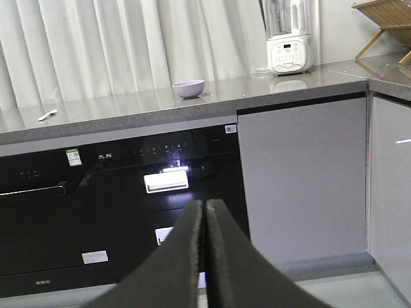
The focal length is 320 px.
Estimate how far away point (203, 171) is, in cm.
122.3
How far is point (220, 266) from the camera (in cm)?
7.8
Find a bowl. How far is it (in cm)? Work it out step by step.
Location: (188, 89)
Edge pixels: (174, 92), (204, 87)
Size in the image = √((204 − 174)² + (92 − 87)²) = 30 px
Real size ≈ 11.9 cm
Distance = focal length × real size ÷ size in the image = 320 × 11.9 ÷ 30 = 126.9 cm
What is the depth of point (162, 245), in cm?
8.3
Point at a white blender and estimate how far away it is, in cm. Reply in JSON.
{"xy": [289, 38], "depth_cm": 141.0}
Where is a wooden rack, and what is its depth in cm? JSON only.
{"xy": [386, 19], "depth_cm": 144.9}
